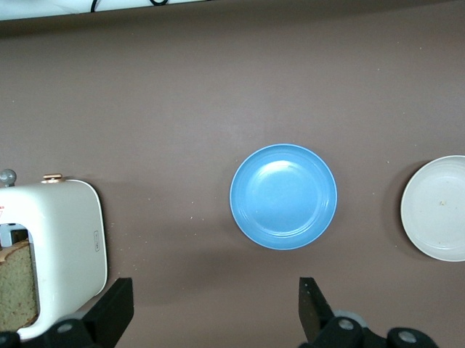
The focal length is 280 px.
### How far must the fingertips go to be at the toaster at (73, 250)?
37.3 centimeters.

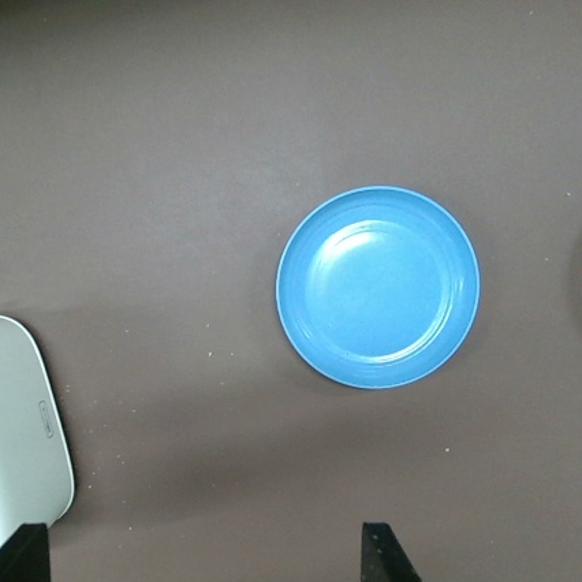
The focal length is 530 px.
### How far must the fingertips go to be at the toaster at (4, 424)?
34.3 centimeters.

